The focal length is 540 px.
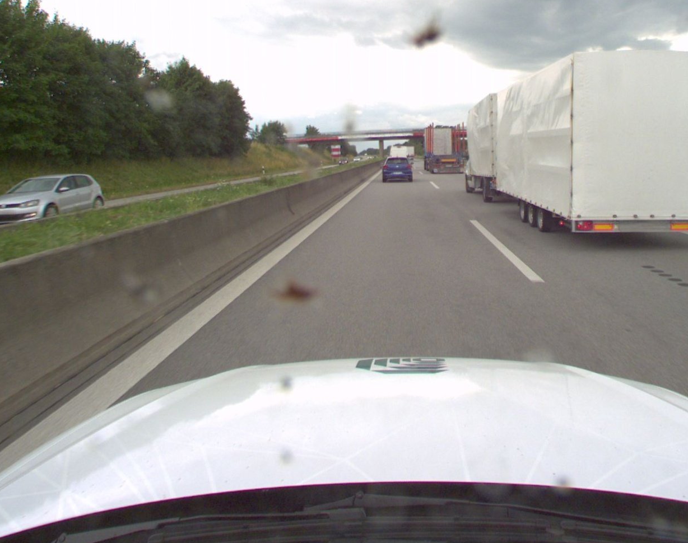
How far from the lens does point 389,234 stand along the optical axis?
10.5 meters

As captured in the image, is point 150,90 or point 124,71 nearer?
point 124,71

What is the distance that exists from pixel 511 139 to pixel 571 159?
3.82m

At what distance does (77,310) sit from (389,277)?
3487mm

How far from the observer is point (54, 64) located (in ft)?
107

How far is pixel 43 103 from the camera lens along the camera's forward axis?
32808mm

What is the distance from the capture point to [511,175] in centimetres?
1186

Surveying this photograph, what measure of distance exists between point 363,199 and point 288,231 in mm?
8135

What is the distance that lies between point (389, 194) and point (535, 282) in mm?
14779

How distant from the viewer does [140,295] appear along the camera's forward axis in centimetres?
545

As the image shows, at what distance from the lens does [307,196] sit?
14.6 m

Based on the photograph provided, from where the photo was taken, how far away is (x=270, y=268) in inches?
305

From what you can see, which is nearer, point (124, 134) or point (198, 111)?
point (124, 134)

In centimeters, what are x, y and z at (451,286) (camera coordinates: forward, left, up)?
(630, -124, -16)

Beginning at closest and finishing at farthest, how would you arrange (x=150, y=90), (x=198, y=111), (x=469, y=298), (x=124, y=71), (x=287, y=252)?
(x=469, y=298), (x=287, y=252), (x=124, y=71), (x=150, y=90), (x=198, y=111)

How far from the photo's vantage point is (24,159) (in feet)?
115

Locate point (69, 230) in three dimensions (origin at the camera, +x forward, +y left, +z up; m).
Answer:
(6.21, 2.94, 0.48)

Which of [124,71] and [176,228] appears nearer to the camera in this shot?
[176,228]

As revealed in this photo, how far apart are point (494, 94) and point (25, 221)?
11396 mm

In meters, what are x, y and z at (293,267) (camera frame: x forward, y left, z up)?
(7.75, 0.67, 0.08)

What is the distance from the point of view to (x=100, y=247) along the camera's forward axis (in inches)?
197

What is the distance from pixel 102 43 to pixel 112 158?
358 inches

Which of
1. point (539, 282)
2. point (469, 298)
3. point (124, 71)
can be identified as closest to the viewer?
point (469, 298)
